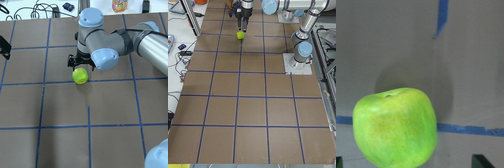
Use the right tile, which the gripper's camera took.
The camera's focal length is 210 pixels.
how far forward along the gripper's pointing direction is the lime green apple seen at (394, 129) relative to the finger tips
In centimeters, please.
2.8 cm

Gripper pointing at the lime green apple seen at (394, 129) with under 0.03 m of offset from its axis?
yes

